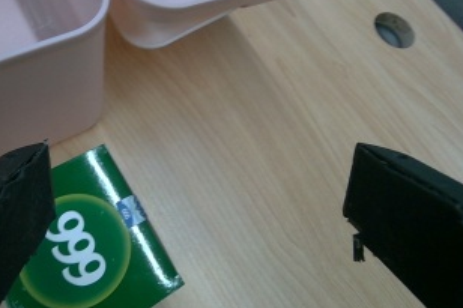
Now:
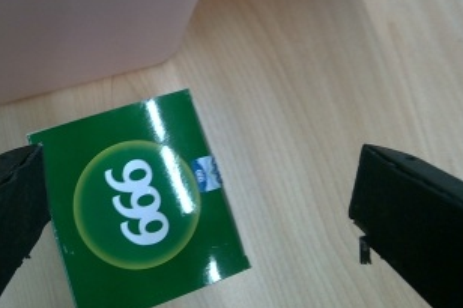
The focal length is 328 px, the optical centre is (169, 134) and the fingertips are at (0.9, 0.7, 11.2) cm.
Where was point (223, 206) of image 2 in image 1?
[151, 236]
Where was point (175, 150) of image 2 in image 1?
[101, 197]
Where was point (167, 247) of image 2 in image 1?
[107, 281]
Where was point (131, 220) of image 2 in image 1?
[71, 265]
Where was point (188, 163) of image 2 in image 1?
[114, 204]
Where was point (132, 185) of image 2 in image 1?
[67, 234]
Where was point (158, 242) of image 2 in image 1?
[99, 279]
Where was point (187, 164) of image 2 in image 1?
[113, 206]
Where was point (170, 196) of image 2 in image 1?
[103, 236]
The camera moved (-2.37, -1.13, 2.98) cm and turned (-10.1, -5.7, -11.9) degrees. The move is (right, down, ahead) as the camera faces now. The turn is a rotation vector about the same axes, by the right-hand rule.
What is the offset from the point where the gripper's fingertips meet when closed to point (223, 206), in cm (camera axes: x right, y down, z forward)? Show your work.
Match in image 1: (151, 236)
Lens distortion: small
With the camera's turn undone = (151, 236) rotated by (10.1, 5.7, 11.9) degrees = (170, 173)
Disparity in x = 170 − 223 = -53 px
Pixels from centre = 170 − 169 = 1 px
Depth = (focal length × move right − pixels from centre × move ahead) ÷ disparity = (328 × (-2.37) − 1 × 2.98) ÷ (-53) = (-777.36 − 2.98) ÷ (-53) = -780.34 ÷ (-53) = 14.7 cm
Right of the camera = (x − centre x) × depth ÷ focal length = (223 − 169) × 14.7 ÷ 328 = 2.4 cm
Down from the camera = (y − centre y) × depth ÷ focal length = (206 − 134) × 14.7 ÷ 328 = 3.2 cm
Offset = (right, down, depth) − fingertips = (2.4, 3.2, 14.7) − (0.9, 0.7, 11.2) = (1.5, 2.5, 3.5) cm
Between the fingers? no
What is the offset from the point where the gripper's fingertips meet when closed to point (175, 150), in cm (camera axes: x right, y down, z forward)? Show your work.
Match in image 1: (101, 197)
Lens distortion: small
With the camera's turn undone = (101, 197) rotated by (10.1, 5.7, 11.9) degrees = (130, 127)
Disparity in x = 130 − 175 = -45 px
Pixels from centre = 130 − 169 = -39 px
Depth = (focal length × move right − pixels from centre × move ahead) ÷ disparity = (328 × (-2.37) − (-39) × 2.98) ÷ (-45) = (-777.36 − (-116.22)) ÷ (-45) = -661.14 ÷ (-45) = 14.7 cm
Right of the camera = (x − centre x) × depth ÷ focal length = (175 − 169) × 14.7 ÷ 328 = 0.3 cm
Down from the camera = (y − centre y) × depth ÷ focal length = (150 − 134) × 14.7 ÷ 328 = 0.7 cm
Offset = (right, down, depth) − fingertips = (0.3, 0.7, 14.7) − (0.9, 0.7, 11.2) = (-0.6, 0.0, 3.5) cm
Between the fingers? no
